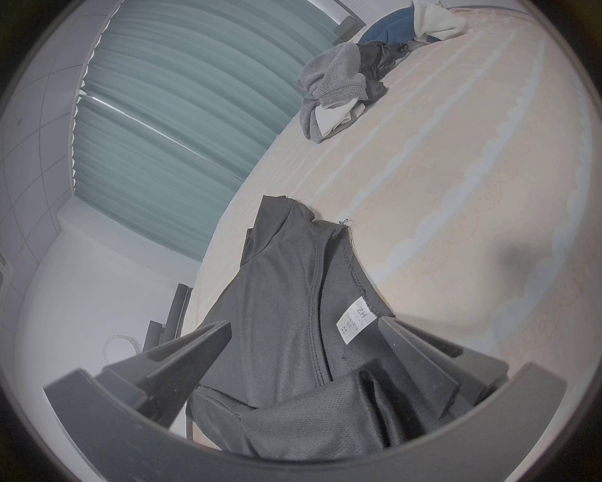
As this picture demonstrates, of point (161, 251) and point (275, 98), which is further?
point (161, 251)

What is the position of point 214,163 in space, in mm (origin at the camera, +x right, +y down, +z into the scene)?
(-825, -744, 1362)

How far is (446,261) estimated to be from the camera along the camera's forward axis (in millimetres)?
82

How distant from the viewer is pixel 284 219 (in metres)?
0.269

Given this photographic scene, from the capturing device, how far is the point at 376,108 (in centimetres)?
21.1

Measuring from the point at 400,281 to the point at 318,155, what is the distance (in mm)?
277

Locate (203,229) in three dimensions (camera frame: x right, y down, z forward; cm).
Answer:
(-127.6, -15.1, 193.4)

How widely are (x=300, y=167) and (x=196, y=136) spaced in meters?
1.440

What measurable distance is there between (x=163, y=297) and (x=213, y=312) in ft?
7.432

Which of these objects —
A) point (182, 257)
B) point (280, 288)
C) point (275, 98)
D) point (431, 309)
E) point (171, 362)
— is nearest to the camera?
point (171, 362)

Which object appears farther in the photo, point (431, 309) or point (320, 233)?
point (320, 233)

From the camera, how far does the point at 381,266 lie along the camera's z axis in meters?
0.118

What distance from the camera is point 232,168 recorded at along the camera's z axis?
56.26 inches

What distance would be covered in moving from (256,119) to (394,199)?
1.470 m

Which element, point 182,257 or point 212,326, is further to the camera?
point 182,257

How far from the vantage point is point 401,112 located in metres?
0.161

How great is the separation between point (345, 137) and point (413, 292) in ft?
0.861

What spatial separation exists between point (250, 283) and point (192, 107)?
5.110ft

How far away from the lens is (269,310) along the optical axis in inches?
7.93

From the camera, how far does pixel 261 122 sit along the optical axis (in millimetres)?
1164

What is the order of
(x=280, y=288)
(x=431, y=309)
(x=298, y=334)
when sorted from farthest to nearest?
1. (x=280, y=288)
2. (x=298, y=334)
3. (x=431, y=309)

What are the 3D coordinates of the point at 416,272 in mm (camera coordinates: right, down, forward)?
(79, 21, 96)

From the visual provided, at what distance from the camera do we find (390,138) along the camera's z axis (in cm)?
16.2
